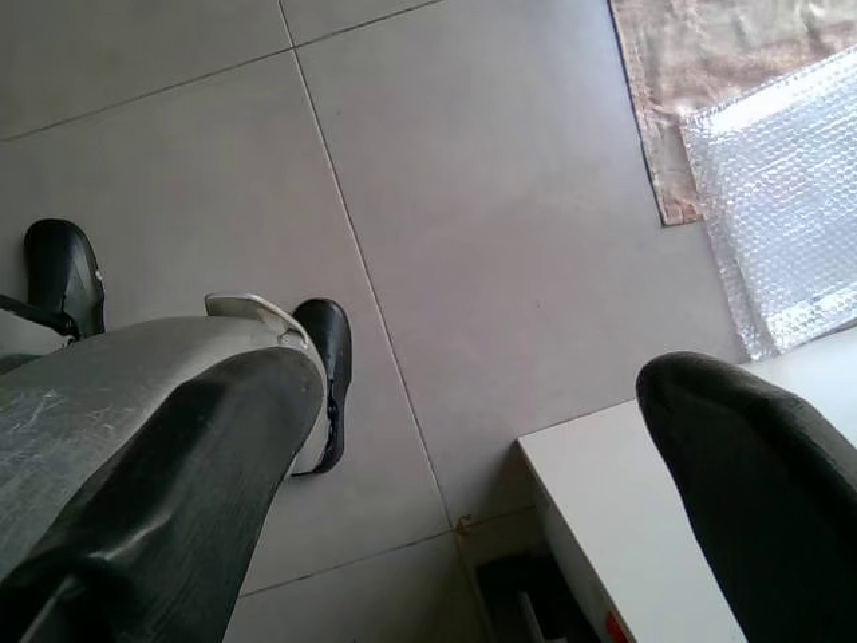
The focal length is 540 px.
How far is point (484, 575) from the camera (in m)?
0.644
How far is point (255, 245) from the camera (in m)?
0.611
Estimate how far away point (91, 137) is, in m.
0.584
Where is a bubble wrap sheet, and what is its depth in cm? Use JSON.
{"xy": [771, 153], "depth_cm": 58.8}
